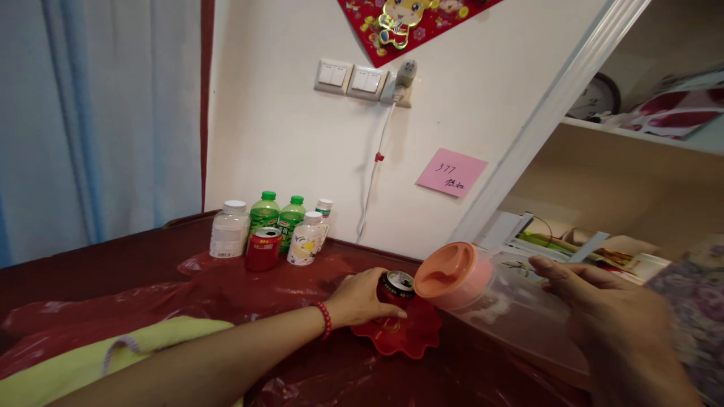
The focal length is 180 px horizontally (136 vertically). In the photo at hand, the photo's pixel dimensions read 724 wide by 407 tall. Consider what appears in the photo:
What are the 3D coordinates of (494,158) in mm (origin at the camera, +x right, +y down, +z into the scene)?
(367, -155, 472)

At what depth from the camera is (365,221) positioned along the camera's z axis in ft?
1.865

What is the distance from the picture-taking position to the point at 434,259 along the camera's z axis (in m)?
0.292

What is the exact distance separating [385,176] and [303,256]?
0.354 meters

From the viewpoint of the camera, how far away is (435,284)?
10.09 inches

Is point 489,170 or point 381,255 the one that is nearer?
point 489,170

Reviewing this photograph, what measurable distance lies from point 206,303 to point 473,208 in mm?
657

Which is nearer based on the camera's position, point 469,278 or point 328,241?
point 469,278

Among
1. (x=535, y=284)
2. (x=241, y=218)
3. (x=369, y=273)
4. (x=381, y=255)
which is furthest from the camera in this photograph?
(x=381, y=255)

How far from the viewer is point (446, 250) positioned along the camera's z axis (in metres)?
0.286

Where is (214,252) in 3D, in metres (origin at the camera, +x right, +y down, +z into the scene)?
(-0.322, 0.149, 0.406)

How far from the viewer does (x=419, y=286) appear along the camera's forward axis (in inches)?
10.52

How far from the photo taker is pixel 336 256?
0.518 m

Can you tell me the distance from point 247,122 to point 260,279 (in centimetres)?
55.0

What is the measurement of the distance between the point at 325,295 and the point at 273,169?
0.476 metres

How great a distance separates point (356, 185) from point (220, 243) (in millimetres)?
379

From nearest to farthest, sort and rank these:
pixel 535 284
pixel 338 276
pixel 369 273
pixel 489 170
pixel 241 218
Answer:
pixel 535 284
pixel 369 273
pixel 241 218
pixel 338 276
pixel 489 170

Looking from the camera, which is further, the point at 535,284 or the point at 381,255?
the point at 381,255

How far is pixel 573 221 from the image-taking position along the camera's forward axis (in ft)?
3.704

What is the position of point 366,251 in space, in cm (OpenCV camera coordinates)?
(3.5, 21.0, 58.2)

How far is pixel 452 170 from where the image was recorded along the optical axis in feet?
1.617

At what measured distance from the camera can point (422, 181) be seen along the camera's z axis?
0.510m

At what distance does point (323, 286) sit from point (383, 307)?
0.522 ft
